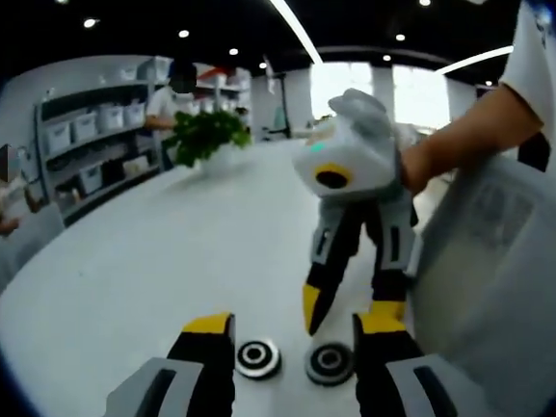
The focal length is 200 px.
What's the straight distance from the green plant at pixel (204, 134) over to the spot at pixel (231, 231)? Answer: 479 millimeters
I'd like the distance from the camera to the spot at pixel (355, 270). Answer: 249 millimeters
Please tell me the depth of the green plant at pixel (204, 134) as seen from the camera. Answer: 690 millimeters
Going by depth from the camera, is the spot at pixel (363, 70) the nearer one relative to the spot at pixel (426, 254)? Answer yes or no. Answer: No
What is the true 3D distance from the spot at pixel (305, 57) to the spot at pixel (426, 254)? Answer: 5623 millimeters
